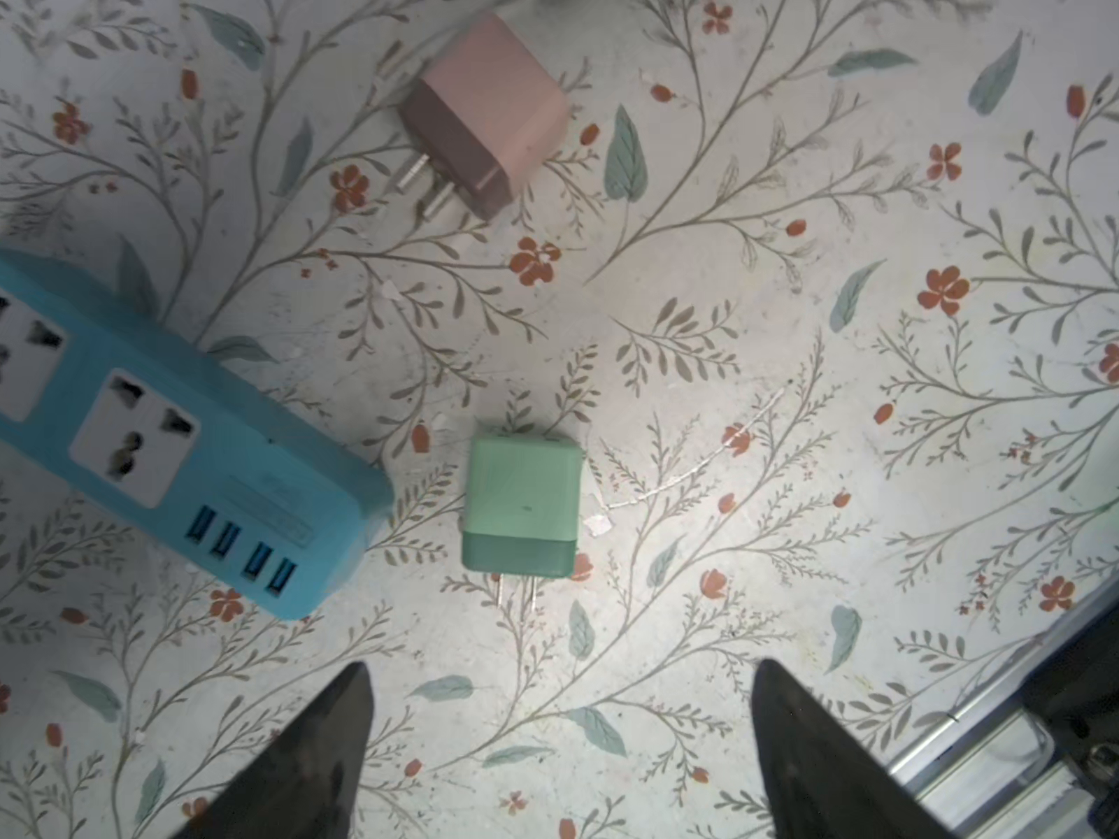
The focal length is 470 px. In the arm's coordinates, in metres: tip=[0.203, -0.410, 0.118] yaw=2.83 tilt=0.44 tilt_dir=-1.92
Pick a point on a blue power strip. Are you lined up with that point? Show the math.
Blue power strip: pixel (21, 342)
Spot straight below the gripper: (551, 566)
Offset right in the image ≈ -0.174 m
Offset up in the image ≈ 0.072 m
Image right, in the arm's axes = (cos(yaw), sin(yaw)) = (cos(2.83), sin(2.83)) = (-0.952, 0.307)
Image up, in the arm's axes = (-sin(yaw), cos(yaw)) = (-0.307, -0.952)
Move = offset right · image right + offset up · image up = -0.174 · (-0.952, 0.307) + 0.072 · (-0.307, -0.952) = (0.144, -0.122) m
New position = tip + move = (0.203, -0.410) + (0.144, -0.122) = (0.347, -0.532) m
Distance to move = √(0.144² + (-0.122)²) = 0.189 m
Lined up (within 0.02 m)? 0.189 ≥ 0.02, so no
